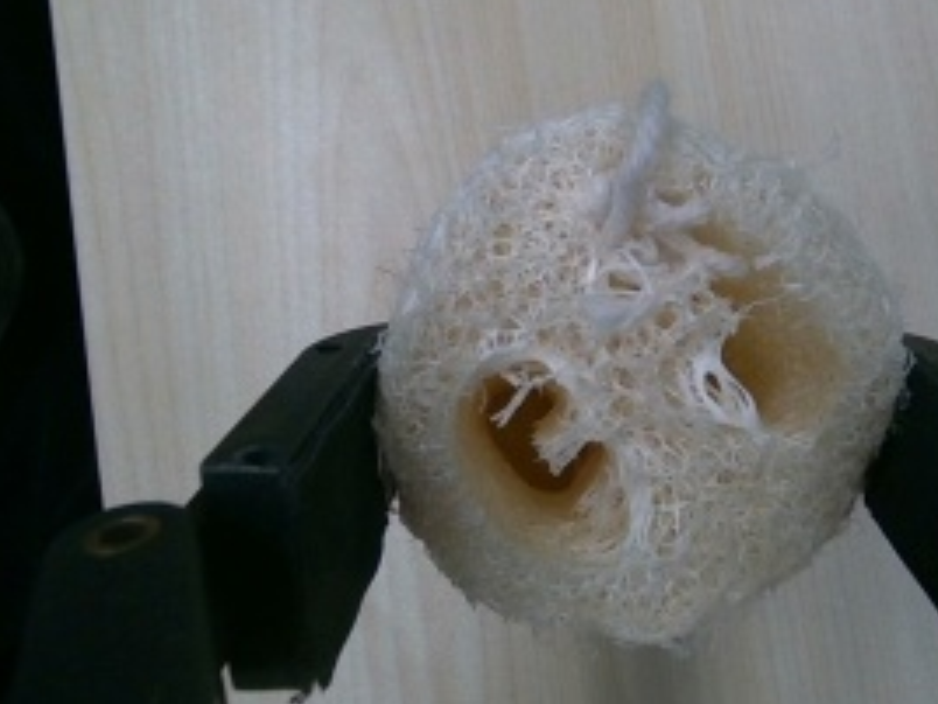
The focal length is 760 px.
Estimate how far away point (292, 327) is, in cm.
16.9
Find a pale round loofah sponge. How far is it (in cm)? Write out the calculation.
Pixel: (645, 355)
Edges: (498, 609), (761, 162)
Span in pixels = sqrt((761 - 498)**2 + (609 - 162)**2) = 519 px
Actual span ~ 5.0 cm
Depth = focal length * actual span / span in pixels = 760 * 5.0 / 519 = 7.3 cm
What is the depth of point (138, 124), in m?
0.17
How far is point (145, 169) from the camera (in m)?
0.17
